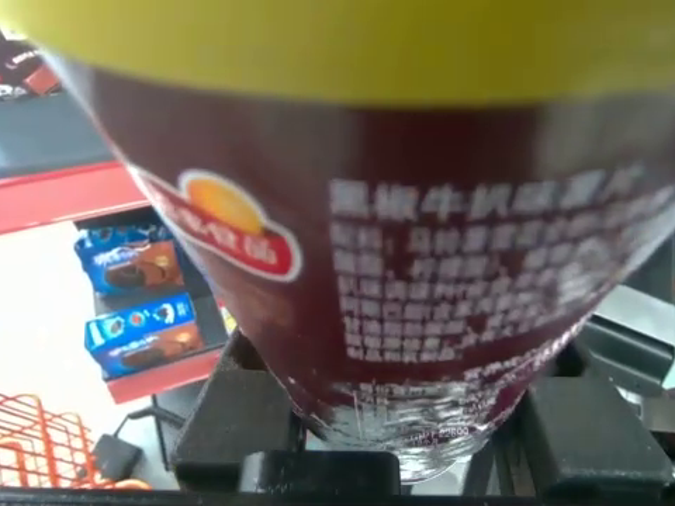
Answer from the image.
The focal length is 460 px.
Question: Of the two, point (71, 169) and point (83, 252), which one is farther back?
Answer: point (83, 252)

Question: Give me the range from the camera to point (175, 293).
Answer: 64.7 centimetres

Question: Does point (613, 361) sit beyond the 70 centimetres mark from the camera?
Answer: no

Question: Could you work out the distance between point (28, 103) and point (175, 293)?
Answer: 33.1 centimetres

Question: Which is nearer in depth, point (28, 103) or point (130, 378)?
Answer: point (28, 103)

Question: What distance is point (13, 217) from the camera at?
Answer: 33.8 centimetres

Question: Q: distance between point (613, 361) and point (13, 217)?
Answer: 47.1 centimetres

Question: Point (83, 252) is how far from point (71, 169)?
Answer: 30.6 centimetres

